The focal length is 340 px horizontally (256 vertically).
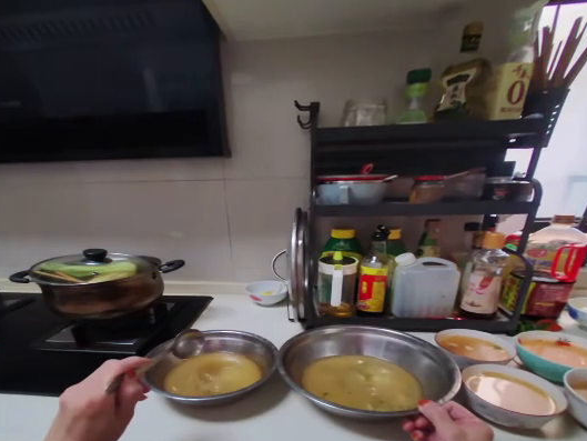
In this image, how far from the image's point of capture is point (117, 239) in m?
1.110

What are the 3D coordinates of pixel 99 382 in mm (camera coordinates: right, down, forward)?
(-170, 185, 255)

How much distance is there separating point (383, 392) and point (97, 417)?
389mm

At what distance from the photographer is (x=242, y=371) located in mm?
498

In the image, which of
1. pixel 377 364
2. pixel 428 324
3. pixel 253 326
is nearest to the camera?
pixel 377 364

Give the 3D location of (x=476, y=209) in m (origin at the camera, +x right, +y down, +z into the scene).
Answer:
(0.352, -0.022, 0.711)

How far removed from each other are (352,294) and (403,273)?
0.123 meters

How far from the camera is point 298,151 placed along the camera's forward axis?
2.830 ft

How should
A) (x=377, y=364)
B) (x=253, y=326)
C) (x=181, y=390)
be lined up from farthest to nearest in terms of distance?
(x=253, y=326) → (x=377, y=364) → (x=181, y=390)

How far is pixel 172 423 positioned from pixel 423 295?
1.800 feet

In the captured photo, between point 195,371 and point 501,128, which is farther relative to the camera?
point 501,128

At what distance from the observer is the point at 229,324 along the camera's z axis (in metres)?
0.740

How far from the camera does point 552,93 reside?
2.333ft

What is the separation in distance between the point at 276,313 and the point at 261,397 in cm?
37.3

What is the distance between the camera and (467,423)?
13.16 inches

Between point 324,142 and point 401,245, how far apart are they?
0.333 metres

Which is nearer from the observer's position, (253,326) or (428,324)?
(428,324)

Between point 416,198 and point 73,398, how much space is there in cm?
66.2

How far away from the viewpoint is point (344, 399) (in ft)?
1.433

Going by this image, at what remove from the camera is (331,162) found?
2.317 feet

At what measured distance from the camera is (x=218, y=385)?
463 mm

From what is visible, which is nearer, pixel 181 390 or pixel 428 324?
pixel 181 390

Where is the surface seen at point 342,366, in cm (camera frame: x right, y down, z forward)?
(8.2, 31.7, 52.0)
